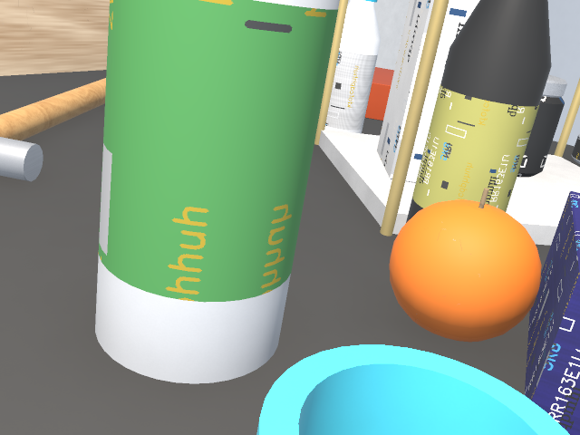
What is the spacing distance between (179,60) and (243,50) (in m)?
0.02

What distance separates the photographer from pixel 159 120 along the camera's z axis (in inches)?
8.54

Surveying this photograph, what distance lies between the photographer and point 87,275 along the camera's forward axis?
1.069 feet

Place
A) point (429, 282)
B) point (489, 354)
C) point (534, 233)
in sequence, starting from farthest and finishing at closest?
point (534, 233), point (489, 354), point (429, 282)

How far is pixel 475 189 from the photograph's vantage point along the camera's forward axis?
36.9 centimetres

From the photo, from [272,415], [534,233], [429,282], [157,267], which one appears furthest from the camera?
[534,233]

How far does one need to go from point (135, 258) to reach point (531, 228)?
0.34 metres

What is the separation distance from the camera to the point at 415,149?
1.667 feet

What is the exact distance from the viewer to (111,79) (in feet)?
0.75

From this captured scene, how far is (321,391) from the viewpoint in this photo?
0.646 feet

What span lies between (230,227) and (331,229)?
0.21 m

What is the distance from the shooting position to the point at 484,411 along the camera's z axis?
204 mm

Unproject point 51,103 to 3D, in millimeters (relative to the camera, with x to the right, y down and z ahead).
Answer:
(-211, -101, 540)

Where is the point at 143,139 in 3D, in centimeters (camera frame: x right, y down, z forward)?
(-5.3, -2.8, 22.2)

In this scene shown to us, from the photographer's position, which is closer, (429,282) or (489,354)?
(429,282)

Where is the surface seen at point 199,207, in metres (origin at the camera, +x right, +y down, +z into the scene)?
(-0.033, -0.004, 0.227)

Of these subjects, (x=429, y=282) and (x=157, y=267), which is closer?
(x=157, y=267)

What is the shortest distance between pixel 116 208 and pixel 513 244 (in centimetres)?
18.3

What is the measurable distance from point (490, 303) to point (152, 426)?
161 mm

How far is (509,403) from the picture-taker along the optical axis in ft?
0.65

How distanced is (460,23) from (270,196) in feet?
1.01

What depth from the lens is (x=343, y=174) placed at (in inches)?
21.89

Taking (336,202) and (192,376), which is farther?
(336,202)
